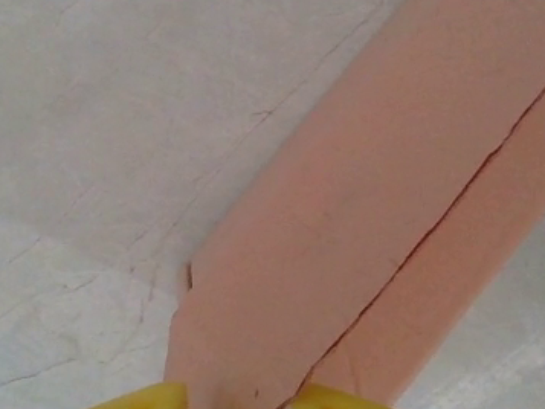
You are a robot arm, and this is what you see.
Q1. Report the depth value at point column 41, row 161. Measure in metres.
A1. Maybe 0.214 m.

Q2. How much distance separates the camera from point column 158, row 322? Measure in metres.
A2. 0.216 m, roughly.

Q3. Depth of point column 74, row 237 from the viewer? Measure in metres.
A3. The depth is 0.214 m.

